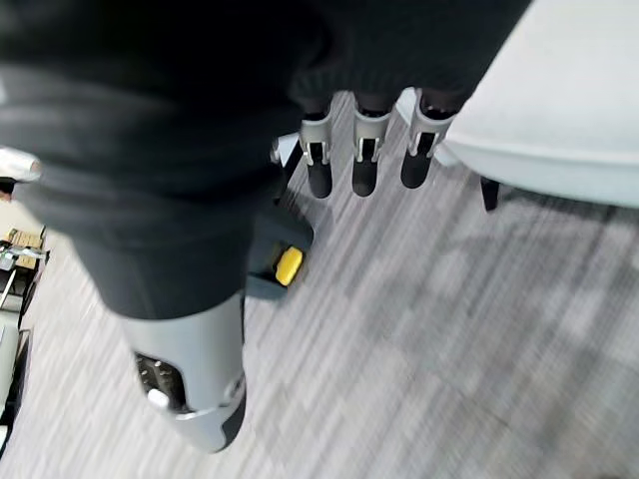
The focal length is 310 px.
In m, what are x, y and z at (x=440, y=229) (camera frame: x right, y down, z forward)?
(0.321, -0.060, 0.751)

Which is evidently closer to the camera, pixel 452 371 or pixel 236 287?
pixel 236 287

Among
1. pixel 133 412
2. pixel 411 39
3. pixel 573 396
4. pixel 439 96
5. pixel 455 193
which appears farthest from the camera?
pixel 133 412

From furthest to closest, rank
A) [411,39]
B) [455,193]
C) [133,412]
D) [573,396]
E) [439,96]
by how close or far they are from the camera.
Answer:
[133,412] > [455,193] > [573,396] > [439,96] > [411,39]

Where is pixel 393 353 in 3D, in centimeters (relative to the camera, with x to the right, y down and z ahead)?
(20.2, 23.1, 72.7)

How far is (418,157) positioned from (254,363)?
3.186 feet

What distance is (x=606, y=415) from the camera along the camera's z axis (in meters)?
0.48

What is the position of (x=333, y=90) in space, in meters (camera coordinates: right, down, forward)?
(0.006, -0.035, 0.068)

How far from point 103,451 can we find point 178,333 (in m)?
1.93

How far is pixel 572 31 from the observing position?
0.30 m

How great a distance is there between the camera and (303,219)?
108.3 cm

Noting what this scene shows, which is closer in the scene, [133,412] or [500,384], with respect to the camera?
[500,384]

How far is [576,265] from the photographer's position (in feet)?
1.85

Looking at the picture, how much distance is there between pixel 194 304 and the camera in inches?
2.36

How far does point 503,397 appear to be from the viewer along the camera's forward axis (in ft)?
1.86

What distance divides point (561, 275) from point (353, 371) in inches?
18.66

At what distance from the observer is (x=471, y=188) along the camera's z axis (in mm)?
736

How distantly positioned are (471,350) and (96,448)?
5.907 ft

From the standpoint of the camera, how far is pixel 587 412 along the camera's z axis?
491 millimetres

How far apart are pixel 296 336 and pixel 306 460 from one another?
30.9 cm

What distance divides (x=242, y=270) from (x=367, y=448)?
77.6 cm

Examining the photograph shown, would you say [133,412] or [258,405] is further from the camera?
[133,412]

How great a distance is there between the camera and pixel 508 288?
0.62 m
